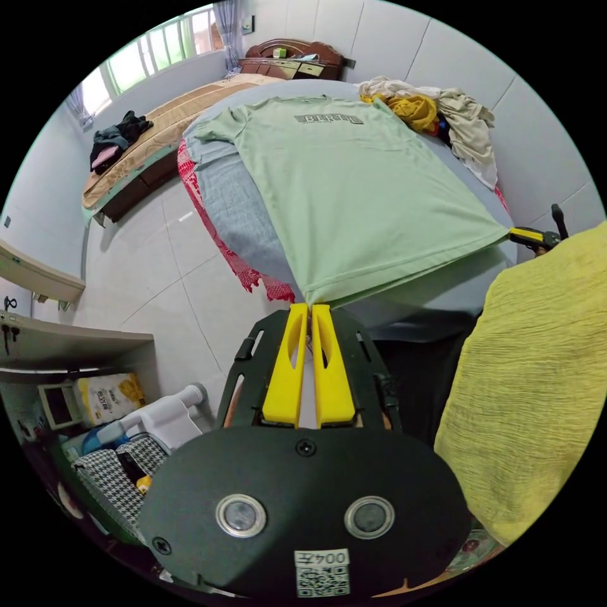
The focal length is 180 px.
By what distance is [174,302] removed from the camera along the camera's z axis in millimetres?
1002

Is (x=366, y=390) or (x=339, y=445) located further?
(x=366, y=390)

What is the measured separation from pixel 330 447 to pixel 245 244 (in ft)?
0.897

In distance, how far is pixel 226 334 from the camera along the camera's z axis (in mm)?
1003

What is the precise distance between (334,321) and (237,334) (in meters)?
1.006

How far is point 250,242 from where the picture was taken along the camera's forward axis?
252 millimetres

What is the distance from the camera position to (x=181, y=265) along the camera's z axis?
1.045m

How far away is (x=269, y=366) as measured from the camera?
0.078 meters

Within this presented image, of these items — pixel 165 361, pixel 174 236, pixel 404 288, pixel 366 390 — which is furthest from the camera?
pixel 174 236

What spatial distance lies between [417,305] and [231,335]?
0.987 m

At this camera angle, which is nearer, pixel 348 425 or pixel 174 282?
pixel 348 425

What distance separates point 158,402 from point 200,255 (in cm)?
93.3

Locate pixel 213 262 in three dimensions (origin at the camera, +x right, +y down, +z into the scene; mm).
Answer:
(-607, -306, 1063)

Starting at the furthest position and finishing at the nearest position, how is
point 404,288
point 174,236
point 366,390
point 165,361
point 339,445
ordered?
point 174,236
point 165,361
point 404,288
point 366,390
point 339,445

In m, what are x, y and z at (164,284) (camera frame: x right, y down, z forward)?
(-0.992, -0.171, 1.014)

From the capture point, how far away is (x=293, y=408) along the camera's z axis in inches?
2.48

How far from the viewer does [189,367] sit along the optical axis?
37.55 inches

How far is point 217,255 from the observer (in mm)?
1066

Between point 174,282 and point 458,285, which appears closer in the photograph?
point 458,285

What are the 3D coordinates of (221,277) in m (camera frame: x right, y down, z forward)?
(-0.532, -0.194, 1.050)

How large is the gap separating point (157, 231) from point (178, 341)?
930 millimetres

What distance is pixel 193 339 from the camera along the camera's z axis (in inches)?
38.58

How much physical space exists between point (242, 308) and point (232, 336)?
17.7 centimetres
